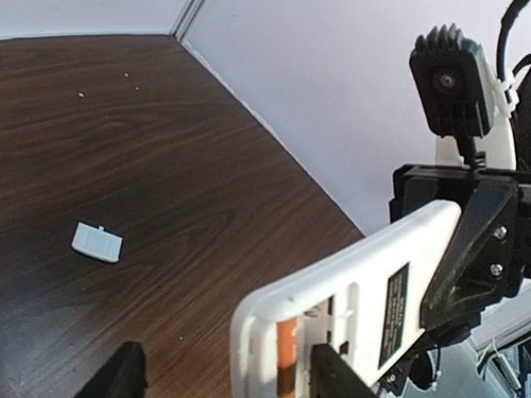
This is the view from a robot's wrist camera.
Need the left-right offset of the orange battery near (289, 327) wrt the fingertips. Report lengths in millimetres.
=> 14 millimetres to the right
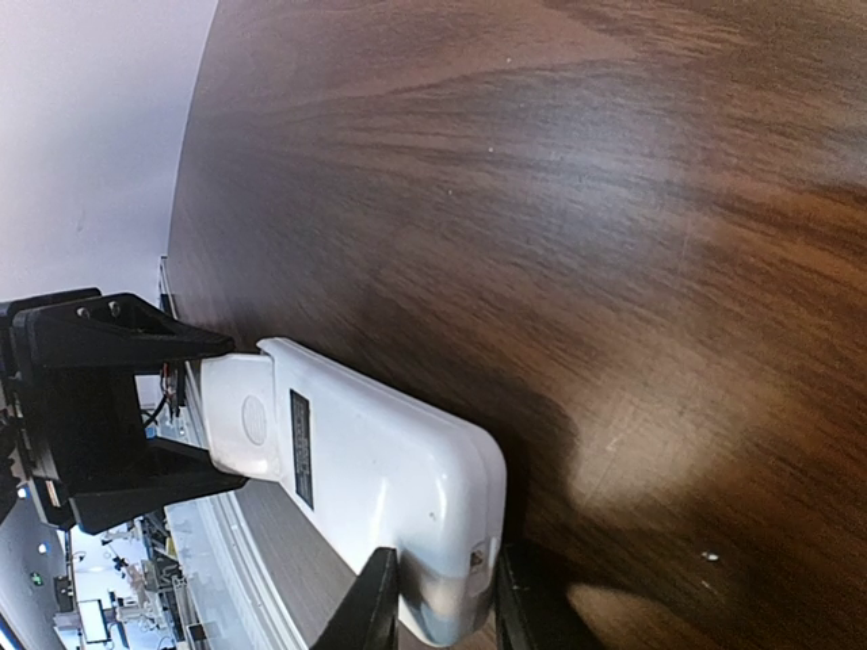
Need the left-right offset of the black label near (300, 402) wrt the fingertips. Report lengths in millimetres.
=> 43 millimetres to the left
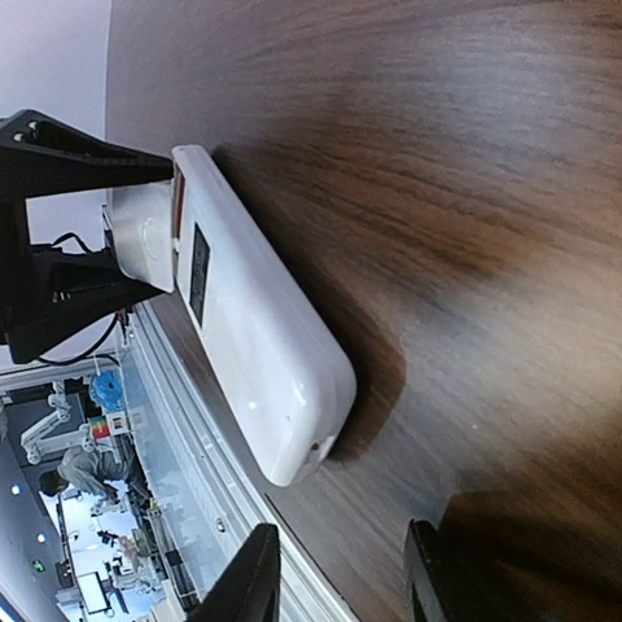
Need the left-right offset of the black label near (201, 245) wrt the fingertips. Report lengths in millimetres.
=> 46 millimetres to the left
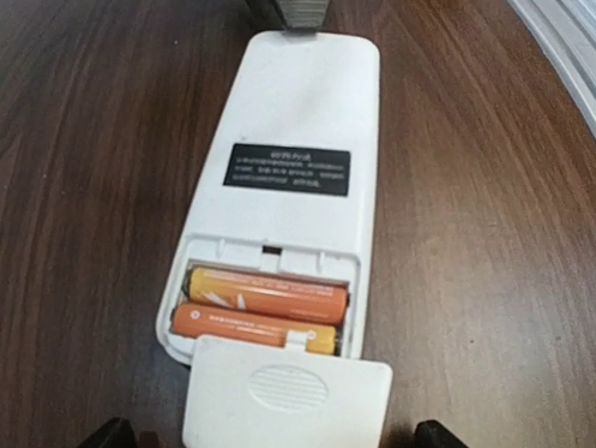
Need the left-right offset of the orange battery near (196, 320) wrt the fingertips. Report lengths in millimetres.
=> 20 millimetres to the left
